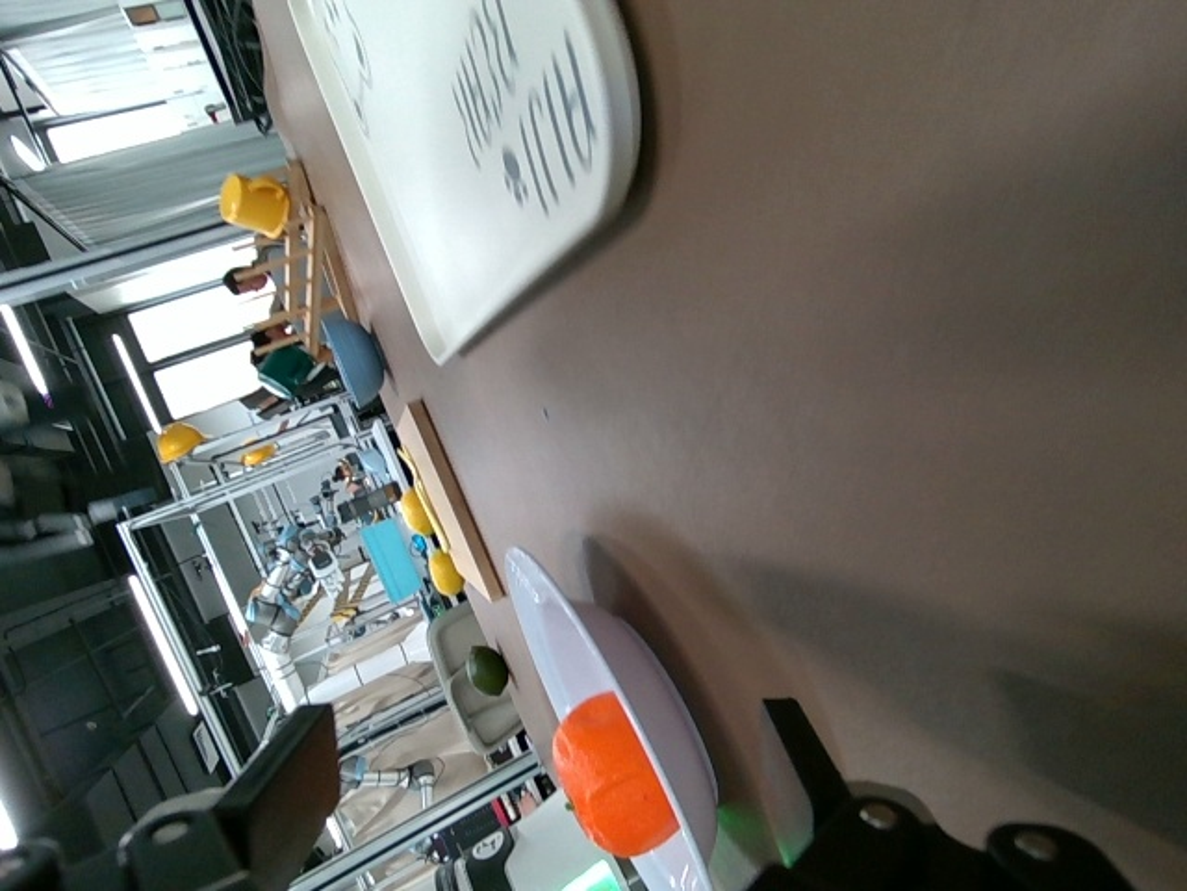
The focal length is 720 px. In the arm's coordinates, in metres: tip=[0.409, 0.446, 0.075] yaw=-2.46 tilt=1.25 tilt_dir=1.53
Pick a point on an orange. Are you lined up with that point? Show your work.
Orange: at (607, 778)
Going straight down, the gripper lands at: (806, 577)
Error right in the image ≈ -0.018 m
Error up in the image ≈ -0.177 m
Image right, in the arm's axes = (cos(yaw), sin(yaw)) = (cos(-2.46), sin(-2.46)) = (-0.777, -0.630)
Image up, in the arm's axes = (-sin(yaw), cos(yaw)) = (0.630, -0.777)
Move = error right * image right + error up * image up = -0.018 * (-0.777, -0.630) + (-0.177) * (0.630, -0.777) = (-0.098, 0.149) m
New position = tip + move = (0.409, 0.446) + (-0.098, 0.149) = (0.311, 0.595) m
Length of the move = sqrt((-0.098)^2 + 0.149^2) = 0.178 m
Lined up (within 0.02 m)? 0.178 >= 0.02, so no
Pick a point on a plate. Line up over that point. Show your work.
Plate: at (620, 669)
Going straight down, the gripper lands at: (806, 577)
Error right in the image ≈ -0.040 m
Error up in the image ≈ -0.119 m
Image right, in the arm's axes = (cos(yaw), sin(yaw)) = (cos(-2.46), sin(-2.46)) = (-0.777, -0.630)
Image up, in the arm's axes = (-sin(yaw), cos(yaw)) = (0.630, -0.777)
Move = error right * image right + error up * image up = -0.040 * (-0.777, -0.630) + (-0.119) * (0.630, -0.777) = (-0.044, 0.118) m
New position = tip + move = (0.409, 0.446) + (-0.044, 0.118) = (0.365, 0.564) m
Length of the move = sqrt((-0.044)^2 + 0.118^2) = 0.126 m
Lined up before the move (within 0.02 m)? 0.126 >= 0.02, so no
